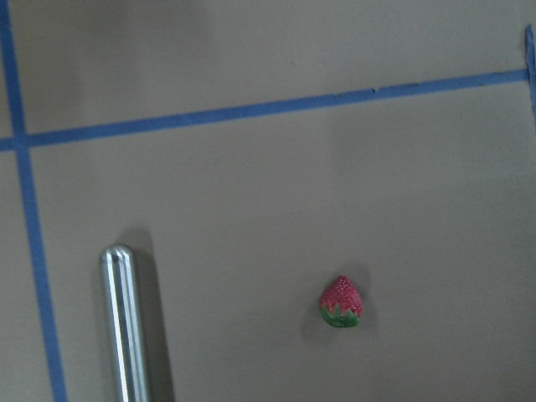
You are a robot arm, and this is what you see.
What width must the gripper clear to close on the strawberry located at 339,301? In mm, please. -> It measures about 31 mm.
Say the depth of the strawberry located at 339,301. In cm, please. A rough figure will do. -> About 27 cm from the camera.
